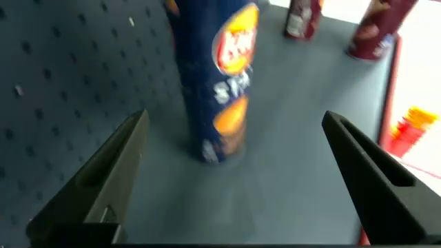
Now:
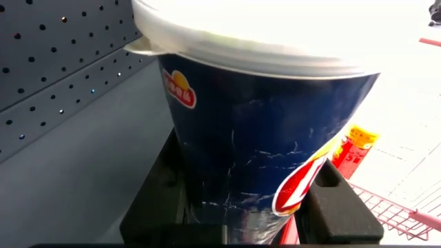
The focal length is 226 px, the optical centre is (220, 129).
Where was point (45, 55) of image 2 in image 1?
[151, 59]
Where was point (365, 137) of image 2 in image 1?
[424, 118]
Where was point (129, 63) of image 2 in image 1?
hidden
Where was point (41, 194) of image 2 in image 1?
[162, 176]
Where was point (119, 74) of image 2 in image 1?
hidden
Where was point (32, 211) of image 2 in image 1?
[160, 189]
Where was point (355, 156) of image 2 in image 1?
[412, 137]
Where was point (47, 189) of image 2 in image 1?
[165, 172]
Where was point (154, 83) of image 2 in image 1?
hidden
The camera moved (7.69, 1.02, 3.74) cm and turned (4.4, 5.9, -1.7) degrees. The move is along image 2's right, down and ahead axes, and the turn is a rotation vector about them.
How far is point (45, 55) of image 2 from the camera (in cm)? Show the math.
In image 1: (151, 59)
Lens distortion: small
Without the rotation = (151, 59) rotated by (-4.4, -5.9, 1.7) degrees = (128, 73)
Disparity in x = 128 − 45 = 83 px
Pixels from centre = 128 − 220 = -92 px
Depth = (focal length × move right − pixels from centre × move ahead) / disparity = (226 × 7.69 − (-92) × 3.74) / 83 = (1737.94 − (-344.08)) / 83 = 2082.02 / 83 = 25.1 cm
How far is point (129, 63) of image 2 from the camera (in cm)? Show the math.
In image 1: hidden, so can't triangulate
Estimated depth ≈ 36.5 cm
